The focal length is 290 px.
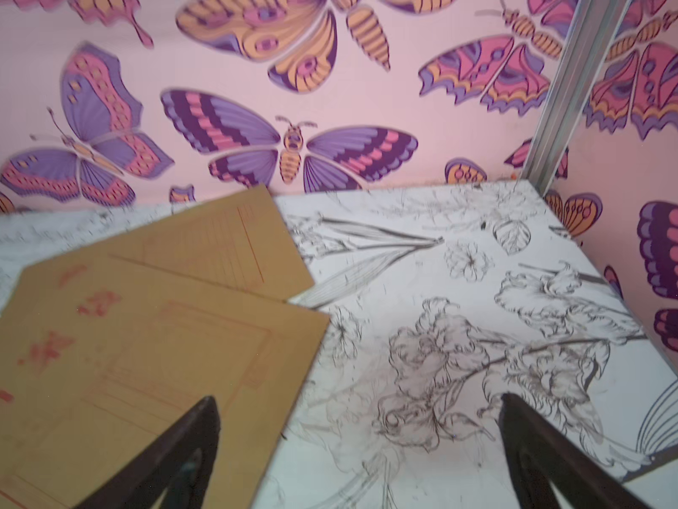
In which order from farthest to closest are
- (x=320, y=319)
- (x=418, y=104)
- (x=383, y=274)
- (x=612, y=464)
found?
(x=418, y=104), (x=383, y=274), (x=320, y=319), (x=612, y=464)

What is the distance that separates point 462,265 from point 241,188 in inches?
14.95

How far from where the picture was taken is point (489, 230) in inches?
14.45

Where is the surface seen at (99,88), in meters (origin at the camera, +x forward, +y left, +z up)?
(0.416, 0.331, 0.215)

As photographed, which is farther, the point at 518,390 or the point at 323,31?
the point at 323,31

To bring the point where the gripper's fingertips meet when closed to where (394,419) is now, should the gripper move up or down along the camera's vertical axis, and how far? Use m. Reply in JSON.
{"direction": "down", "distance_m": 0.078}

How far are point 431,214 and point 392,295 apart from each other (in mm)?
146

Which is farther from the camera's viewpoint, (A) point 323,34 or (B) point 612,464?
(A) point 323,34

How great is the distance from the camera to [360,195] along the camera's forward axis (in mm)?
453

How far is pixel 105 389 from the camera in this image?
284 mm

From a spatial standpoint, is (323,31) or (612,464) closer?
(612,464)

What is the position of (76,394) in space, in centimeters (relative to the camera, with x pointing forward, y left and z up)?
(28.4, 24.1, -12.1)

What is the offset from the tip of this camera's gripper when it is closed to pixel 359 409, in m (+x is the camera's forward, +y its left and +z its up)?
(0.149, -0.012, -0.074)

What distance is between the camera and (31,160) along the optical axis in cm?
49.3

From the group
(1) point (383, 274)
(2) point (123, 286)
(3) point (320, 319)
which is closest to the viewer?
(3) point (320, 319)

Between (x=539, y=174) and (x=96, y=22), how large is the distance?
63.8 cm

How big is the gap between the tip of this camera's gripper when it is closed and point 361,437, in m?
0.16

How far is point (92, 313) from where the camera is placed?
34.9cm

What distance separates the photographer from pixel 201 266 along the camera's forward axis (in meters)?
0.38

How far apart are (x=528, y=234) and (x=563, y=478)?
356 mm

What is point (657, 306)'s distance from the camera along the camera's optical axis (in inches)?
10.88

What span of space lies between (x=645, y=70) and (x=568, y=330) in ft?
0.88

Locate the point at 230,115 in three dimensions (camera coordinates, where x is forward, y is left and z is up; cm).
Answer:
(43.0, 15.8, 19.1)

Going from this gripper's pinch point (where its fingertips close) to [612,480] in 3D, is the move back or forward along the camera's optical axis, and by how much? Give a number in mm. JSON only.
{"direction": "back", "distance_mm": 37}

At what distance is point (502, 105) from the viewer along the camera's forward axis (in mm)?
395

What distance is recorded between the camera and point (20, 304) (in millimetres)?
373

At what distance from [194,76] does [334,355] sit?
1.277 feet
